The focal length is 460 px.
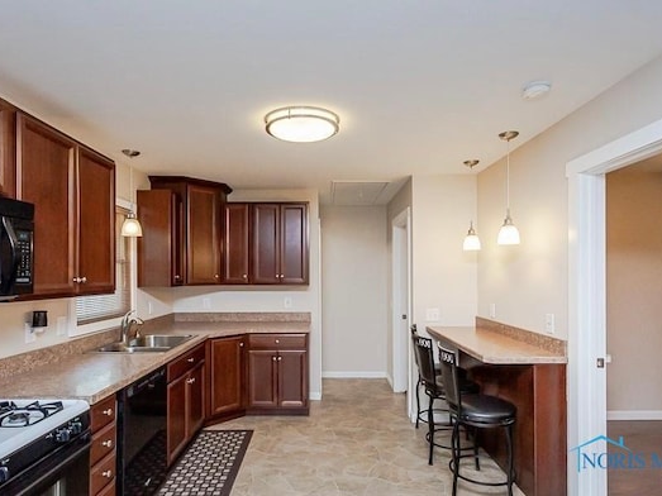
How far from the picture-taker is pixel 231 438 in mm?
3912

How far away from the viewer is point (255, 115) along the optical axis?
8.86ft

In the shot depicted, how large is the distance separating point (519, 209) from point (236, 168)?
2.35 m

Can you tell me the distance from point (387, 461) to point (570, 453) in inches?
50.2

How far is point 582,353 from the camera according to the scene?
8.81 feet

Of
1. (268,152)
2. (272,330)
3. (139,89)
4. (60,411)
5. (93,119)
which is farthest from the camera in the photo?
(272,330)

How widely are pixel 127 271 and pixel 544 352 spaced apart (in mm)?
3363

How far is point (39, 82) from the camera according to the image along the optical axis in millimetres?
2177

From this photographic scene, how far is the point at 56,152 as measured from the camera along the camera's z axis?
2330mm

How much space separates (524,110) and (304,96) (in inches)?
50.4

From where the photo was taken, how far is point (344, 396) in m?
5.32

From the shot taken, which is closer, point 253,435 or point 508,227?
point 508,227

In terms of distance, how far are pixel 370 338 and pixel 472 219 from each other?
8.29ft

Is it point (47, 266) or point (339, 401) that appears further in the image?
point (339, 401)

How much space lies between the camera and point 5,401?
199cm

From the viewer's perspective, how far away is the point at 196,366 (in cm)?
383

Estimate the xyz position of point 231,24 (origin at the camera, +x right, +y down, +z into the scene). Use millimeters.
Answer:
(-374, -834, 1712)

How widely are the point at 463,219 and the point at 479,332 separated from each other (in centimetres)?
108

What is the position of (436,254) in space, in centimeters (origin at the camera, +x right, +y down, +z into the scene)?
(97, 6, 437)

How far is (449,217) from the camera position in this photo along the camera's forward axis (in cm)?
439

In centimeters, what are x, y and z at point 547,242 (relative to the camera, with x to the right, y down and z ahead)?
(140, -4, 309)

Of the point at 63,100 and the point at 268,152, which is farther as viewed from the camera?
the point at 268,152

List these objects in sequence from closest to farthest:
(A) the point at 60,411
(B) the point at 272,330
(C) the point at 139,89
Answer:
(A) the point at 60,411, (C) the point at 139,89, (B) the point at 272,330
